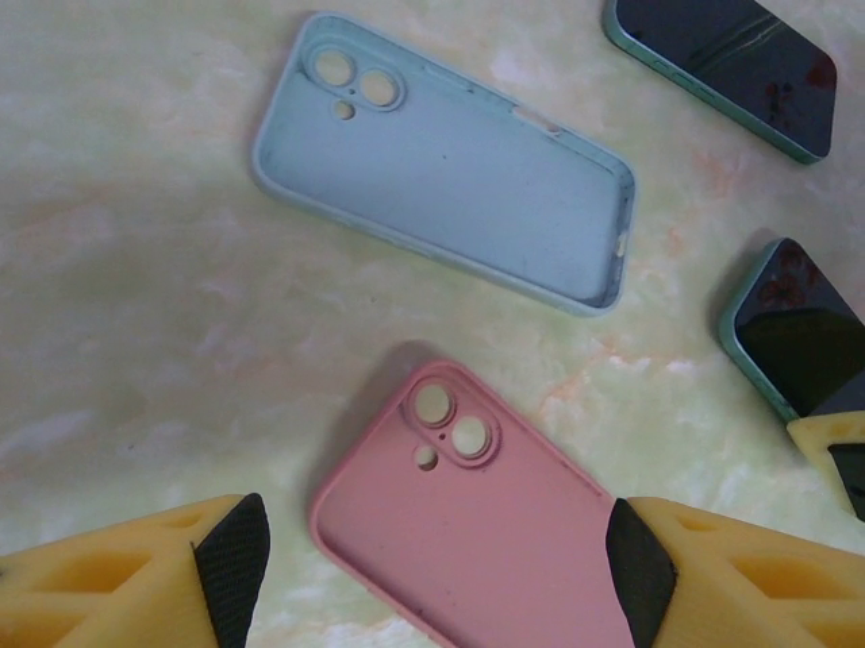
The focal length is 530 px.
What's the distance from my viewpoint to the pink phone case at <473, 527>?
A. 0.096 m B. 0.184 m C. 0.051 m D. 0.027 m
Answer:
B
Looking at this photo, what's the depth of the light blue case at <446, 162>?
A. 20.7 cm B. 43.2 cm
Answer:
A
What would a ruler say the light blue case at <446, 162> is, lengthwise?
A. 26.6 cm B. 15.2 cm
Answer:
B
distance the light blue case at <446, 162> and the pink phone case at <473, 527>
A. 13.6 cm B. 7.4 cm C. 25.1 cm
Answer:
A
